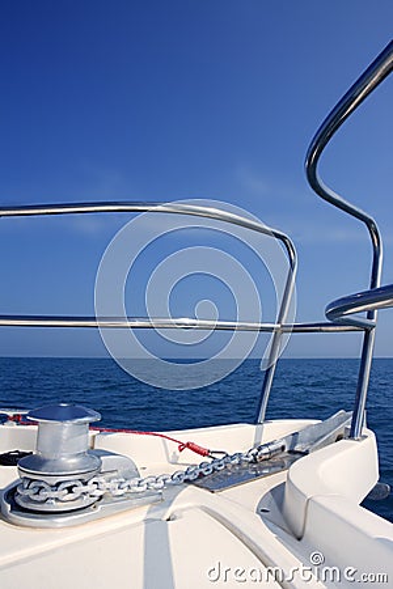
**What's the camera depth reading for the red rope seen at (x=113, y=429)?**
1.76 m.

